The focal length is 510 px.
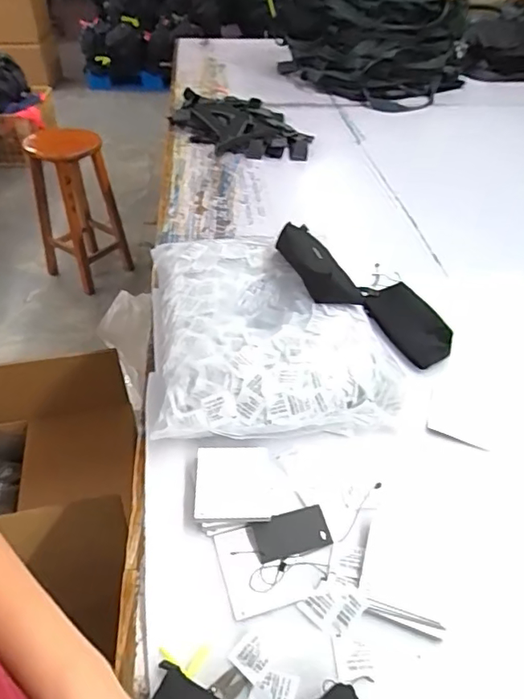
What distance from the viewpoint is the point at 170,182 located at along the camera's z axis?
1.398 m

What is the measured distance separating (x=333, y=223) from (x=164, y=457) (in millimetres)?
1153

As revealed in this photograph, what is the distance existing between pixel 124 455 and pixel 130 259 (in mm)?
1420

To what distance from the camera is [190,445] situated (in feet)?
2.279

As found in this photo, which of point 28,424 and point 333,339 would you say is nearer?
point 333,339

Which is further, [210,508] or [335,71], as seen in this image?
[335,71]

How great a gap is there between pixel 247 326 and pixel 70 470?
2.409ft

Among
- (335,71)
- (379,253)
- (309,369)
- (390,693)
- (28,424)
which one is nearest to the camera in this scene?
(390,693)

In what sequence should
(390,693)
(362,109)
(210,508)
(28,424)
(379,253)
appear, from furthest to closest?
(362,109), (379,253), (28,424), (210,508), (390,693)

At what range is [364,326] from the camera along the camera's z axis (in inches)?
31.23

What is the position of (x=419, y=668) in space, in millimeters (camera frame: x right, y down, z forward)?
(160, 326, 525)

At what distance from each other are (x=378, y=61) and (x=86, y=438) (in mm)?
2177

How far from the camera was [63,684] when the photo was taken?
0.274 meters

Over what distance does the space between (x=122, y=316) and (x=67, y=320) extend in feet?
2.722

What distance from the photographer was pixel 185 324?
78.3 cm

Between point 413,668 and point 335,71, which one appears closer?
point 413,668

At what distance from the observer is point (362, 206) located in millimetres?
1653

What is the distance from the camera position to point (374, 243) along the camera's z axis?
1647 mm

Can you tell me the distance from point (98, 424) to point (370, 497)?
78.5cm

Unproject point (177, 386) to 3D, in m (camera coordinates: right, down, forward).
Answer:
(-0.116, 0.051, 0.703)

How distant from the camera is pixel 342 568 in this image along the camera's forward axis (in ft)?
1.936

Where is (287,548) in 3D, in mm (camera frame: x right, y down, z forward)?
(30, 235, 607)

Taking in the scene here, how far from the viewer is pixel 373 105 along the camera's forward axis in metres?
2.154
